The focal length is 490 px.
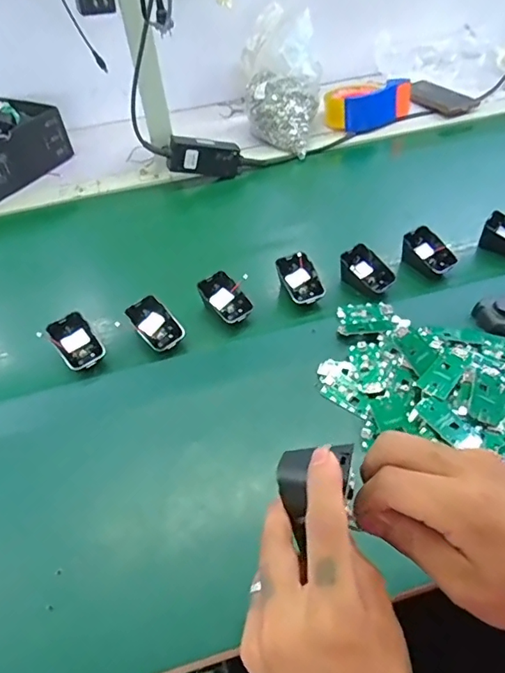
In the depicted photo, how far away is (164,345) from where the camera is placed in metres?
0.582

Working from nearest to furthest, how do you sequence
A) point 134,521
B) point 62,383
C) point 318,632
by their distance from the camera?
point 318,632
point 134,521
point 62,383

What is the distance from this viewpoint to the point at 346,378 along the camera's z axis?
52.4 centimetres

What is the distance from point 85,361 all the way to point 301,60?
56.1 centimetres

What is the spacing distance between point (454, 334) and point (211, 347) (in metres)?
0.277

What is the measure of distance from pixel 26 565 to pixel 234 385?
0.258 meters

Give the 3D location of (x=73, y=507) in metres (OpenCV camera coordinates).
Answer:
(-0.175, 0.167, 0.481)

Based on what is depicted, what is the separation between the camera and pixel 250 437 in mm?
494

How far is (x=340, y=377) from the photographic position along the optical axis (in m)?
0.526

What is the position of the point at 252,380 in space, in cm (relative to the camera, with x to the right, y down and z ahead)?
(0.0, 4.9, 54.3)

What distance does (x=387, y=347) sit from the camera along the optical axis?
53.2cm

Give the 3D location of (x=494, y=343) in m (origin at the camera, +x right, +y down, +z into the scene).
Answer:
(0.263, 0.008, 0.537)

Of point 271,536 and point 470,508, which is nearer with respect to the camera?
point 470,508

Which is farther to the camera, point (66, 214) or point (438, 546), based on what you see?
point (66, 214)

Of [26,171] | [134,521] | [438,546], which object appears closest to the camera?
[438,546]

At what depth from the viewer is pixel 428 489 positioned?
9.53 inches

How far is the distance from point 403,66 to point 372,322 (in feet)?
2.482

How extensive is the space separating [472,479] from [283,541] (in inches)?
3.91

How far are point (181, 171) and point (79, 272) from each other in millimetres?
295

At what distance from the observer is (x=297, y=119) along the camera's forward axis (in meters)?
0.863

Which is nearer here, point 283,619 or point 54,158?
point 283,619

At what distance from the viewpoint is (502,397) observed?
49.7 cm

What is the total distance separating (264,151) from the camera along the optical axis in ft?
2.887
